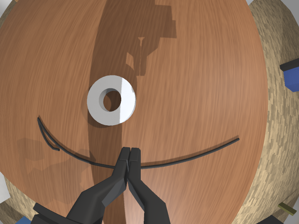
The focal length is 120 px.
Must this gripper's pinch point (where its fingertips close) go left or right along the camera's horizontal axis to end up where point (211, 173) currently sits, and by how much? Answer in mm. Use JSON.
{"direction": "right", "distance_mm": 124}

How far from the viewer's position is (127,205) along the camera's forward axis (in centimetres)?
17.4

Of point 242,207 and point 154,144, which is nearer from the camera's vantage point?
point 154,144

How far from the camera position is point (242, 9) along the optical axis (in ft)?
0.645

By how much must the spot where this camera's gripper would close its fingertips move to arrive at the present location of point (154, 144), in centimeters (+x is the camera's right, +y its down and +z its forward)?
(2.3, 0.9, 7.5)

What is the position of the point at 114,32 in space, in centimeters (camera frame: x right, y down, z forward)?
(-6.1, -13.9, 18.1)

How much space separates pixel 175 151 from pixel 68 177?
19.9 centimetres

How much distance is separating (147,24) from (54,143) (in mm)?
268

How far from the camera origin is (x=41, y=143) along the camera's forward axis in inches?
6.72

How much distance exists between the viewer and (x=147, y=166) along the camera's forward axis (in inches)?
6.86

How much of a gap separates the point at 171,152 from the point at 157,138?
0.030 metres

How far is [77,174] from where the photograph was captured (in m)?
0.173

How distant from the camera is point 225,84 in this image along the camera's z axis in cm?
18.6

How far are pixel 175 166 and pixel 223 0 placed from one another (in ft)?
1.382

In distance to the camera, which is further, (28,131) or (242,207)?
(242,207)

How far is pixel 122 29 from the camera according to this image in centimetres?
18.2

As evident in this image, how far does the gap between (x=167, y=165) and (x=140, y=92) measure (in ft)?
0.386

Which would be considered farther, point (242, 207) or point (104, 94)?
point (242, 207)

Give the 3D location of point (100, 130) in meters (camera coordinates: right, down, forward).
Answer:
(-0.073, 0.028, 0.176)

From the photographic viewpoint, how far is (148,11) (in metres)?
0.184

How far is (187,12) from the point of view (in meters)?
0.187

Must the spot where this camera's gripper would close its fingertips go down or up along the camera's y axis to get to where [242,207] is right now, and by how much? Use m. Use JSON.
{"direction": "down", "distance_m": 1.070}

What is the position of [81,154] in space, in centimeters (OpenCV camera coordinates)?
(-11.1, 7.0, 17.4)

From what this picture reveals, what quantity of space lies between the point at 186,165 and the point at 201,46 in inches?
8.09

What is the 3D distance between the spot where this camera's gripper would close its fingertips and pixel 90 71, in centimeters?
15.0
